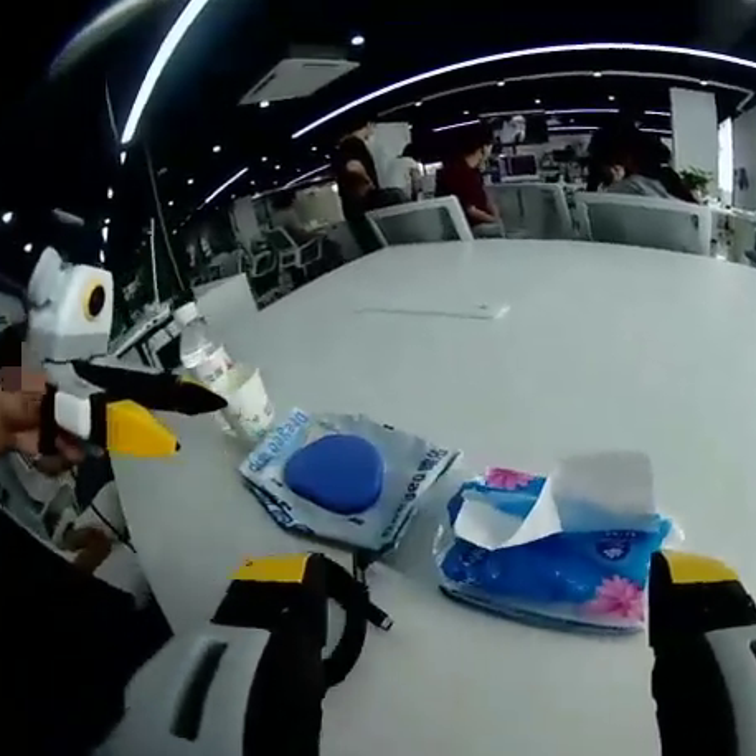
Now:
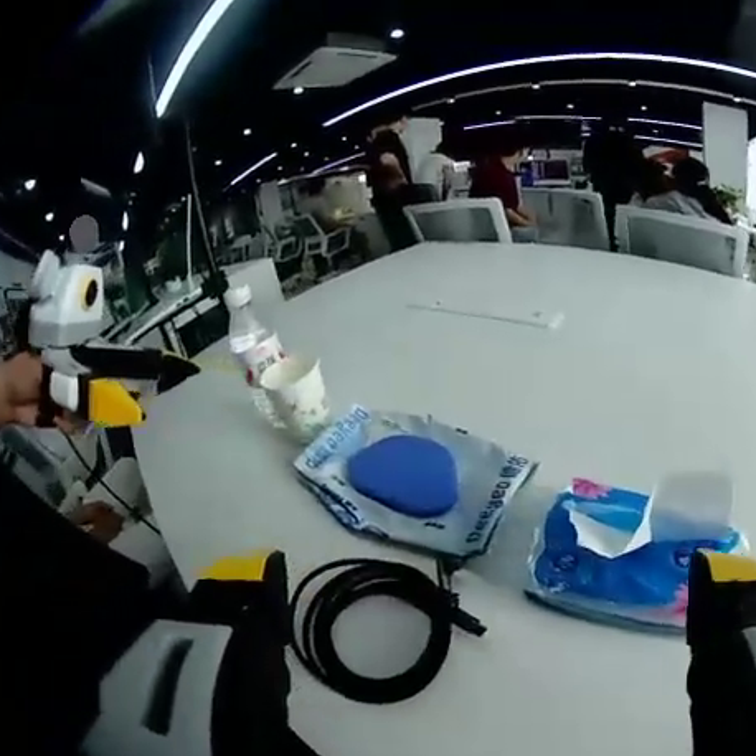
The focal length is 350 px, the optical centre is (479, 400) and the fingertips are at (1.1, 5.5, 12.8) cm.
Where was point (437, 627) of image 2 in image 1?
[352, 623]
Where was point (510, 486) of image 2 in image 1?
[426, 478]
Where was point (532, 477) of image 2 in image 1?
[449, 469]
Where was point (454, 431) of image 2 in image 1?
[382, 428]
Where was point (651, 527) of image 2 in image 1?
[559, 515]
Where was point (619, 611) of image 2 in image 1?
[534, 608]
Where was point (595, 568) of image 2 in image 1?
[504, 561]
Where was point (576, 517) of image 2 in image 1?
[473, 506]
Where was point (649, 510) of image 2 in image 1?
[549, 496]
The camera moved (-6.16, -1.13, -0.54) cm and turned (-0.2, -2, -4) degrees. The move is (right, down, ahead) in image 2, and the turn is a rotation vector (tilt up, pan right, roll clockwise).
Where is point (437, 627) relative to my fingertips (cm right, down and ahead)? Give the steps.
In image 1: (352, 623)
Lens distortion: too large to triangulate
Estimated depth ≈ 20.0 cm
Right of the camera ≈ -2.8 cm
Down from the camera ≈ 15.4 cm
From the fingertips = (right, down, depth) − fingertips = (-2.8, 15.4, 20.0) − (1.1, 5.5, 12.8) = (-3.9, 9.9, 7.2) cm
Between the fingers? no
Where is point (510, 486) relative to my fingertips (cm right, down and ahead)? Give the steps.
In image 1: (426, 478)
Lens distortion: small
Without the rotation = (426, 478) rotated by (0.2, 2, 4) degrees = (433, 473)
Parallax in x = 433 − 510 = -77 px
Pixels from centre = 433 − 479 = -46 px
Depth = (focal length × move right − pixels from centre × move ahead) ÷ parallax = (350 × (-6.16) − (-46) × (-0.54)) ÷ (-77) = (-2156 − 24.84) ÷ (-77) = -2180.84 ÷ (-77) = 28.3 cm
Right of the camera ≈ 2.6 cm
Down from the camera ≈ 7.1 cm
From the fingertips = (right, down, depth) − fingertips = (2.6, 7.1, 28.3) − (1.1, 5.5, 12.8) = (1.5, 1.6, 15.5) cm
Between the fingers? no
